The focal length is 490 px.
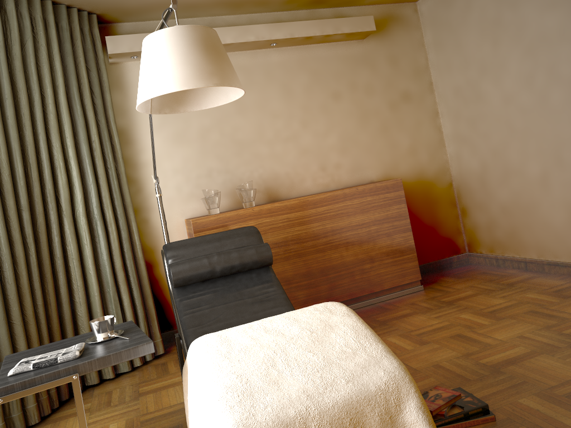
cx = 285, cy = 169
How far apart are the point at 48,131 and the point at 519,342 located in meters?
2.93

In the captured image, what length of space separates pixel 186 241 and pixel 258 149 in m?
1.35

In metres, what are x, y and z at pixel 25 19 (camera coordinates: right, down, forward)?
(-1.59, -0.92, 3.01)

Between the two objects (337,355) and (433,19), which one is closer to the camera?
(337,355)

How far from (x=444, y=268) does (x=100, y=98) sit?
3212mm

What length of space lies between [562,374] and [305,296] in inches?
71.5

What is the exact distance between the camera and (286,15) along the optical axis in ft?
13.8

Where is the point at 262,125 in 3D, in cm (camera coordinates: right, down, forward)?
(-19, -36, 406)

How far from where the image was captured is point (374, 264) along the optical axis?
12.3ft

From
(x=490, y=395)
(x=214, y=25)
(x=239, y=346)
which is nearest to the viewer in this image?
(x=239, y=346)

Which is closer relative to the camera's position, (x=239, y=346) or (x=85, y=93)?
(x=239, y=346)

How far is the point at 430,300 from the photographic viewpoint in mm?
3547

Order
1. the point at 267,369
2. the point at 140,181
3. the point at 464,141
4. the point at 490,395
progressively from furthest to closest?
the point at 464,141, the point at 140,181, the point at 490,395, the point at 267,369

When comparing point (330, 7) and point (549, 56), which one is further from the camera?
point (330, 7)

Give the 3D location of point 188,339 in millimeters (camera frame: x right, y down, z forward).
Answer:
(-460, 804, 2328)

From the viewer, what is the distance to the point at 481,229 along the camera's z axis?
4.30 metres

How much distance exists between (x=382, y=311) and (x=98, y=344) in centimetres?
213

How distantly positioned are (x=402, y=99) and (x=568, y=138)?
4.91ft

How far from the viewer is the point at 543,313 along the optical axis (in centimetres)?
284

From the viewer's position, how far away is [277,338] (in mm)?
1678

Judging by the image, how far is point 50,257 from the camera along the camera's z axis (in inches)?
117

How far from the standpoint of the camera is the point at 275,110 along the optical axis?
4103 mm

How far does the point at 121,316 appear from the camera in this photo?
10.5 ft
